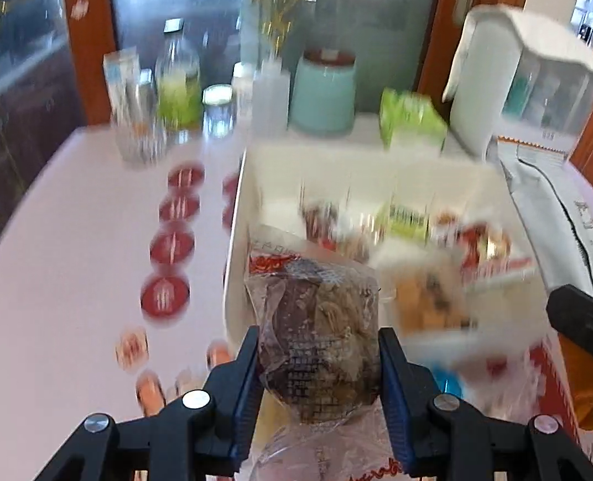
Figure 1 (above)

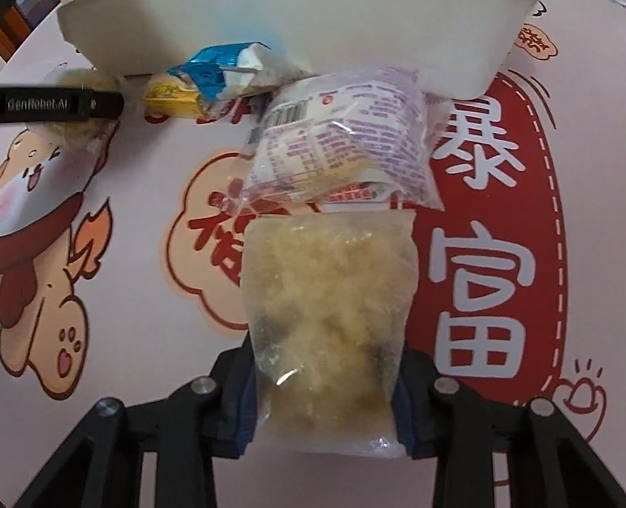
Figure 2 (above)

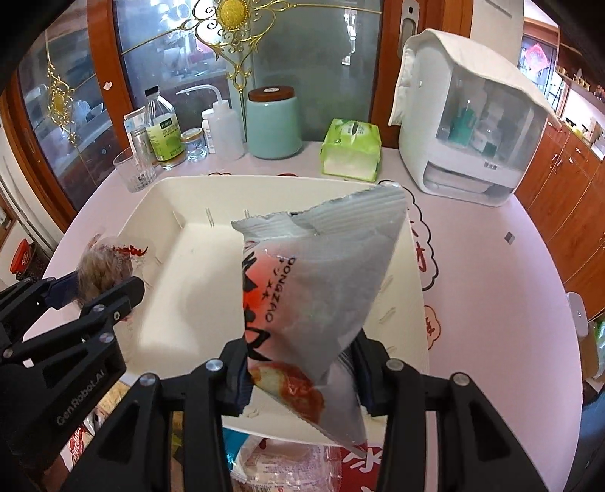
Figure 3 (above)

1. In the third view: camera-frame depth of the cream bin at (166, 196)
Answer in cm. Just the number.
27.3
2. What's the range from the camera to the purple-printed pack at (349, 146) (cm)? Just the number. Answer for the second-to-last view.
11.2
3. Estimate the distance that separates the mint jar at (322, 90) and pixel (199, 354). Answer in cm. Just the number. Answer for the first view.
42.8
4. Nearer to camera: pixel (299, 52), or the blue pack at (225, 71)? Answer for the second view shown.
blue pack at (225, 71)
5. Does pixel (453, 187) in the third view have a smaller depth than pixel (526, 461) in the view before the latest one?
No.
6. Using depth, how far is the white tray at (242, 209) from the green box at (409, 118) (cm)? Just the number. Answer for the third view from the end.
34.4
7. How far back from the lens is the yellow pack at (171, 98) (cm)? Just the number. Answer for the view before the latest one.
16.7
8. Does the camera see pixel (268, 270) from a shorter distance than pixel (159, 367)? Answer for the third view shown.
Yes.
